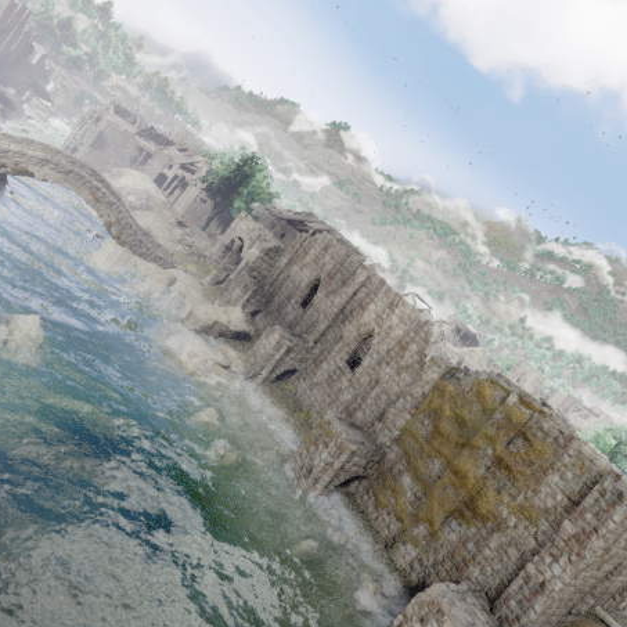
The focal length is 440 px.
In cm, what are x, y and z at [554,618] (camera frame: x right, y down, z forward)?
(989, 1245, 1756)

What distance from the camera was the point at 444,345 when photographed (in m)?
75.6

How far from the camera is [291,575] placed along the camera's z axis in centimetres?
1750

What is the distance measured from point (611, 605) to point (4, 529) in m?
26.0

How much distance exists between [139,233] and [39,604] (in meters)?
30.1

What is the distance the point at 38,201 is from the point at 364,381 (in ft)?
104

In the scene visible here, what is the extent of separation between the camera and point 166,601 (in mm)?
14199

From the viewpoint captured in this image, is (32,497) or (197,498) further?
(197,498)

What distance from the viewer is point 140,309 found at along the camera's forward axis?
3191 centimetres

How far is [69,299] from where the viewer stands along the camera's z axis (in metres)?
28.0

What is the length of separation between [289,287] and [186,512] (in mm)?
21526

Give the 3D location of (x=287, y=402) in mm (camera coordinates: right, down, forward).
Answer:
(-1568, 5755, 29542)

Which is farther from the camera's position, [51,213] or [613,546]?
[51,213]

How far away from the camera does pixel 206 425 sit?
2361 centimetres

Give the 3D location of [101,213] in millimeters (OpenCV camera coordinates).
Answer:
(-16090, -7744, 35977)

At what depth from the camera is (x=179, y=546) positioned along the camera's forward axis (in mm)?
16358

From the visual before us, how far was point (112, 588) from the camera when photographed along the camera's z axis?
45.1 ft

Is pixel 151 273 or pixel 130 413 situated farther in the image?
pixel 151 273

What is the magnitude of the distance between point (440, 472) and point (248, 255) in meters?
28.1

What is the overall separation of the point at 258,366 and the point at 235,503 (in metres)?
11.2

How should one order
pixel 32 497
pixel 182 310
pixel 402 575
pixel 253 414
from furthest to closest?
pixel 182 310, pixel 253 414, pixel 402 575, pixel 32 497

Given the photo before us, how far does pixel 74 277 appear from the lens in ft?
101

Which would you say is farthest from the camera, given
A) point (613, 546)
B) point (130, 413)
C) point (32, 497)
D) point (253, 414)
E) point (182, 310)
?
point (182, 310)
